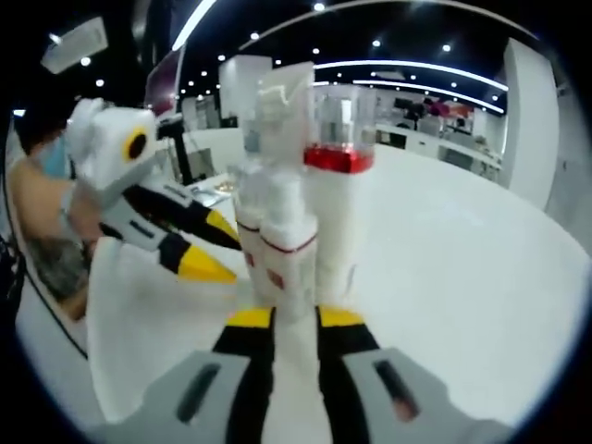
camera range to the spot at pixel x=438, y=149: 156.0 cm.
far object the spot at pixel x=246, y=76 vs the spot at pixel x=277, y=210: The spot at pixel x=246, y=76.
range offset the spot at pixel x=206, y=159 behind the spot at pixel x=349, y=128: 167.8 cm.
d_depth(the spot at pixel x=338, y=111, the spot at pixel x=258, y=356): 3.1 cm.
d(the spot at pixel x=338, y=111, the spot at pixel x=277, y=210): 6.3 cm.
